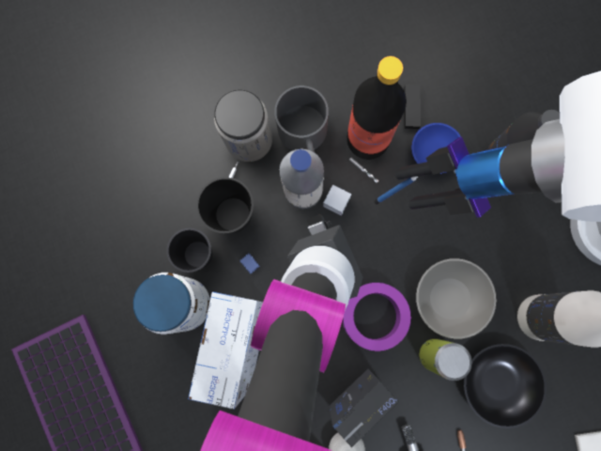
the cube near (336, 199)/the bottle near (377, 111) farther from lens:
The cube.
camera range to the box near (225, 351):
772 mm.
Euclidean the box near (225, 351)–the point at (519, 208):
566 mm.
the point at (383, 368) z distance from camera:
964 mm.
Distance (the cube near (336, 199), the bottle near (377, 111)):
206 mm.
